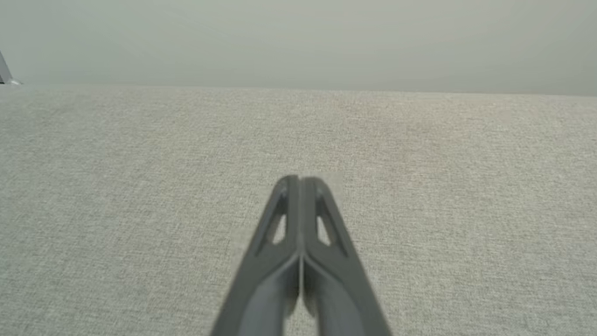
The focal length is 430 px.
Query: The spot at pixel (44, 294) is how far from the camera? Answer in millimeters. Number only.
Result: 247
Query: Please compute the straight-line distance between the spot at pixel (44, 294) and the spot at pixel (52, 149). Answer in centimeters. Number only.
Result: 16.6
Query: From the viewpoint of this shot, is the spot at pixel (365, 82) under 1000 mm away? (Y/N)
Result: Y
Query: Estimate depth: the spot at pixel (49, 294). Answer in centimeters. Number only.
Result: 24.7
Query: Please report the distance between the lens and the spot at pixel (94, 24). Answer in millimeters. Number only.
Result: 706
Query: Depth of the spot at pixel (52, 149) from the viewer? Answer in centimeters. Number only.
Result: 36.9
